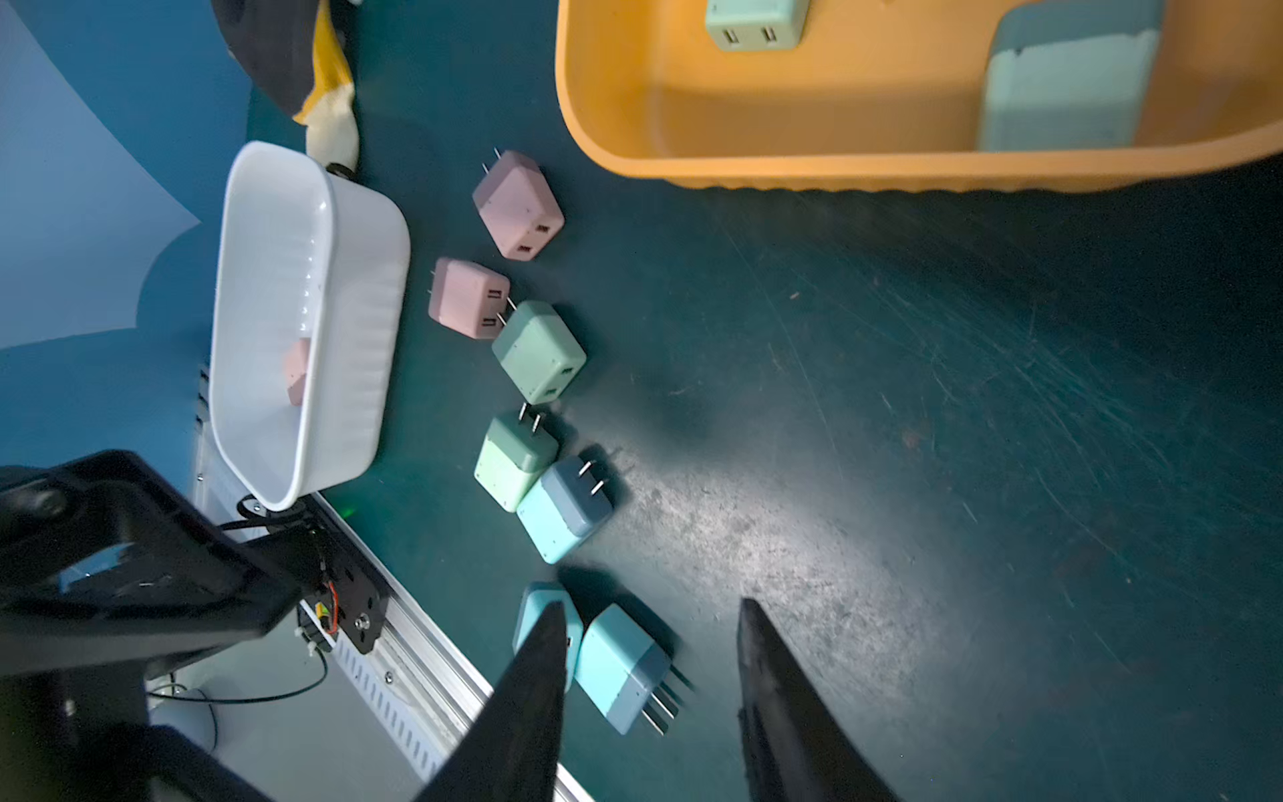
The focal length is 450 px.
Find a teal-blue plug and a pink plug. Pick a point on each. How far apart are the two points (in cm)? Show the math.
Teal-blue plug: pixel (621, 670), depth ≈ 24.3 cm
Pink plug: pixel (514, 198), depth ≈ 26.2 cm
Gap in the image plane ≈ 25.3 cm
Depth gap = 26.2 − 24.3 = 1.9 cm
Total distance = √(gap in the image plane² + depth gap²) = √(25.3² + 1.9²) = 25.4 cm
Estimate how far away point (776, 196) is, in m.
0.216
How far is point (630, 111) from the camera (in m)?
0.228
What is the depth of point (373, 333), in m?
0.339
